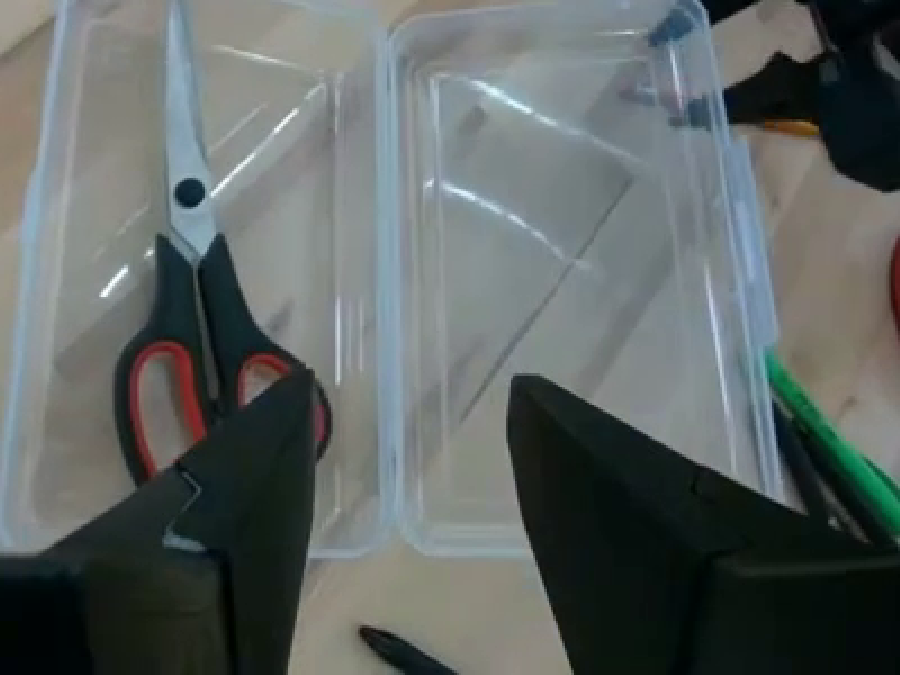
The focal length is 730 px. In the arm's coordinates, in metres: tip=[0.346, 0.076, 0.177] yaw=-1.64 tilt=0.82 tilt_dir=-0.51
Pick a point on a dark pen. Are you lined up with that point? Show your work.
Dark pen: pixel (374, 640)
Going straight down, the gripper lands at: (179, 492)
Gap right in the image ≈ 0.073 m
Gap up in the image ≈ -0.048 m
Image right, in the arm's axes = (cos(yaw), sin(yaw)) = (cos(-1.64), sin(-1.64)) = (-0.069, -0.998)
Image up, in the arm's axes = (-sin(yaw), cos(yaw)) = (0.998, -0.069)
Move = gap right * image right + gap up * image up = 0.073 * (-0.069, -0.998) + (-0.048) * (0.998, -0.069) = (-0.053, -0.070) m
New position = tip + move = (0.346, 0.076) + (-0.053, -0.070) = (0.293, 0.006) m
Distance to move = sqrt((-0.053)^2 + (-0.070)^2) = 0.088 m
Lined up (within 0.02 m)? 0.088 >= 0.02, so no
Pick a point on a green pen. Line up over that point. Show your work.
Green pen: pixel (874, 484)
Going straight down, the gripper lands at: (179, 492)
Gap right in the image ≈ 0.352 m
Gap up in the image ≈ 0.014 m
Image right, in the arm's axes = (cos(yaw), sin(yaw)) = (cos(-1.64), sin(-1.64)) = (-0.069, -0.998)
Image up, in the arm's axes = (-sin(yaw), cos(yaw)) = (0.998, -0.069)
Move = gap right * image right + gap up * image up = 0.352 * (-0.069, -0.998) + 0.014 * (0.998, -0.069) = (-0.010, -0.352) m
New position = tip + move = (0.346, 0.076) + (-0.010, -0.352) = (0.336, -0.276) m
Distance to move = sqrt((-0.010)^2 + (-0.352)^2) = 0.352 m
Lined up before moving (within 0.02 m)? 0.352 >= 0.02, so no
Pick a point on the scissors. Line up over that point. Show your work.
Scissors: pixel (194, 255)
Going straight down, the gripper lands at: (179, 492)
Gap right in the image ≈ -0.005 m, after correcting for the viewing angle (in raw pixels, the point is right of the landing spot)
Gap up in the image ≈ 0.084 m
Image right, in the arm's axes = (cos(yaw), sin(yaw)) = (cos(-1.64), sin(-1.64)) = (-0.069, -0.998)
Image up, in the arm's axes = (-sin(yaw), cos(yaw)) = (0.998, -0.069)
Move = gap right * image right + gap up * image up = -0.005 * (-0.069, -0.998) + 0.084 * (0.998, -0.069) = (0.084, -0.001) m
New position = tip + move = (0.346, 0.076) + (0.084, -0.001) = (0.430, 0.075) m
Distance to move = sqrt(0.084^2 + (-0.001)^2) = 0.084 m
Lined up before moving (within 0.02 m)? 0.084 >= 0.02, so no
